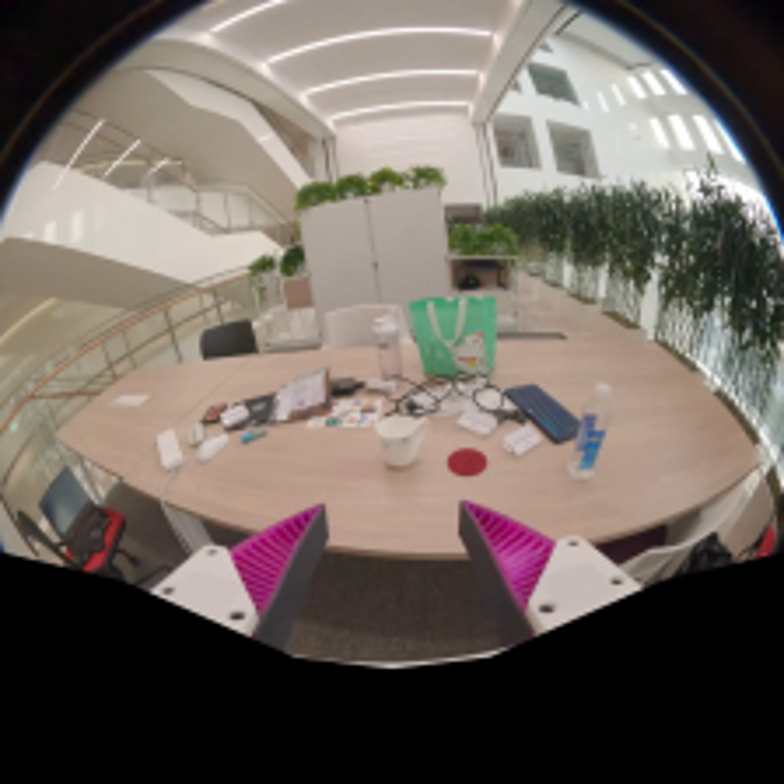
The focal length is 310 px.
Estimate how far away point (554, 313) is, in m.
3.89
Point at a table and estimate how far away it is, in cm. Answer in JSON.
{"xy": [526, 484], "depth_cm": 57.2}
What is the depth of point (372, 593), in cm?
139.3
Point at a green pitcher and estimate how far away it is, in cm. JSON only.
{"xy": [449, 337], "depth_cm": 96.0}
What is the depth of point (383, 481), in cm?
64.0
